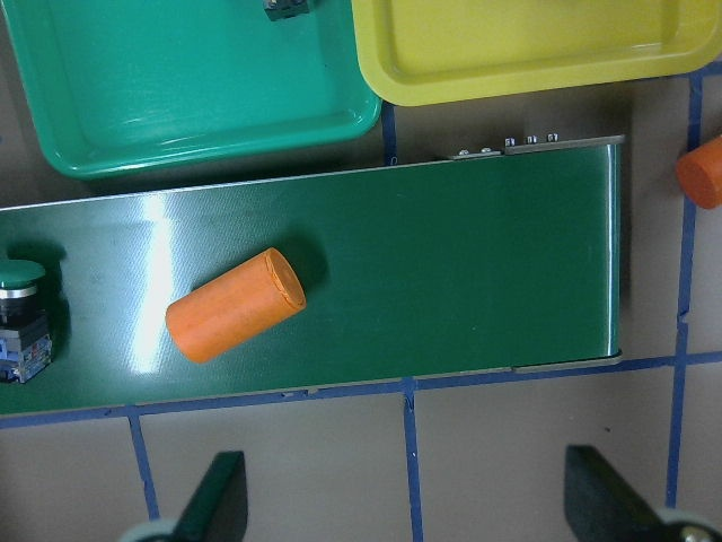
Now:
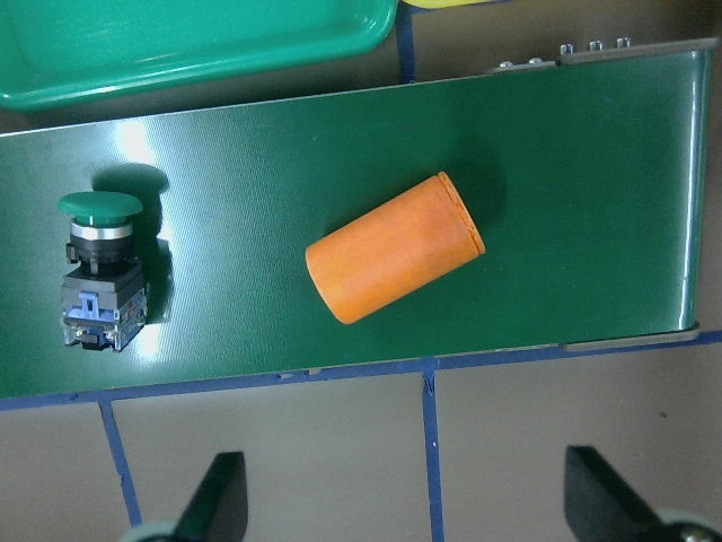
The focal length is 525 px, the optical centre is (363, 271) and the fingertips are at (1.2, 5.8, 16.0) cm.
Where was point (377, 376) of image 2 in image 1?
[365, 395]
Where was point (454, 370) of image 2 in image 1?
[430, 391]
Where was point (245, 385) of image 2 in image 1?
[254, 402]
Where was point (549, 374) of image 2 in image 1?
[509, 394]
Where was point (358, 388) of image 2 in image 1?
[349, 406]
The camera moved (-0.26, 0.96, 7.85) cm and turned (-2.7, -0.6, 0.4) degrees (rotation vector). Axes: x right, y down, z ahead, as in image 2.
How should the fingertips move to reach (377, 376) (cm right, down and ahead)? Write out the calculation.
Same point in image 1: (365, 395)
Lens distortion: small
Without the rotation = (365, 395) rotated by (2.7, 0.6, -0.4) degrees = (371, 369)
Disparity in y = 369 - 376 = -7 px, too small to triangulate
Depth ≈ 38.8 cm
Right of the camera = (x - centre x) · depth / focal length = (377 - 363) · 38.8 / 525 = 1.0 cm
Down from the camera = (y - centre y) · depth / focal length = (376 - 271) · 38.8 / 525 = 7.8 cm
Offset = (right, down, depth) - fingertips = (1.0, 7.8, 38.8) - (1.2, 5.8, 16.0) = (-0.2, 2.0, 22.8) cm
Between the fingers? no
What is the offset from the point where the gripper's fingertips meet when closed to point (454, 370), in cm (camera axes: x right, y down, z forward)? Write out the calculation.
Same point in image 1: (430, 391)
Lens distortion: small
Without the rotation = (430, 391) rotated by (2.7, 0.6, -0.4) degrees = (436, 365)
Disparity in x = 436 - 454 = -18 px
Pixels from centre = 436 - 363 = 73 px
Depth = (focal length · move right - pixels from centre · move ahead) / disparity = (525 · (-0.26) - 73 · 7.85) / (-18) = (-136.5 - 573.05) / (-18) = -709.55 / (-18) = 39.4 cm
Right of the camera = (x - centre x) · depth / focal length = (454 - 363) · 39.4 / 525 = 6.8 cm
Down from the camera = (y - centre y) · depth / focal length = (370 - 271) · 39.4 / 525 = 7.4 cm
Offset = (right, down, depth) - fingertips = (6.8, 7.4, 39.4) - (1.2, 5.8, 16.0) = (5.6, 1.6, 23.4) cm
Between the fingers? no
